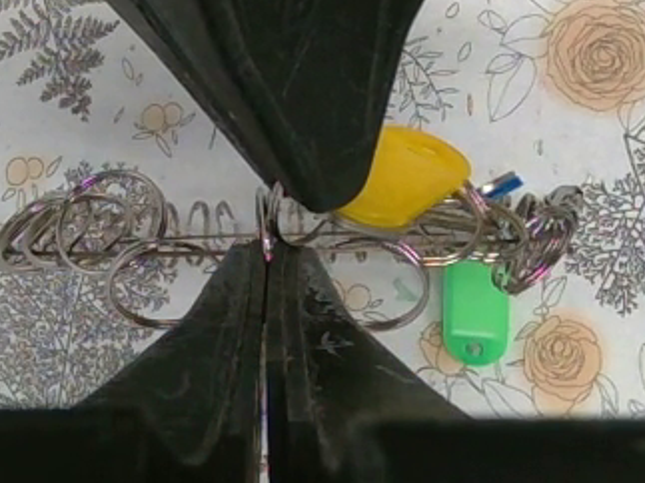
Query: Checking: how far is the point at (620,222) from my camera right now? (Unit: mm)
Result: 299
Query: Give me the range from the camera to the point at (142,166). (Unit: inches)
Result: 12.8
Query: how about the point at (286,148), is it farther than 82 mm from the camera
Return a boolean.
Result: True
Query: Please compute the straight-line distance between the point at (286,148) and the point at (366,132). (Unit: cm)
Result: 1.6
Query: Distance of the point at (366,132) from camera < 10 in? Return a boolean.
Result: True
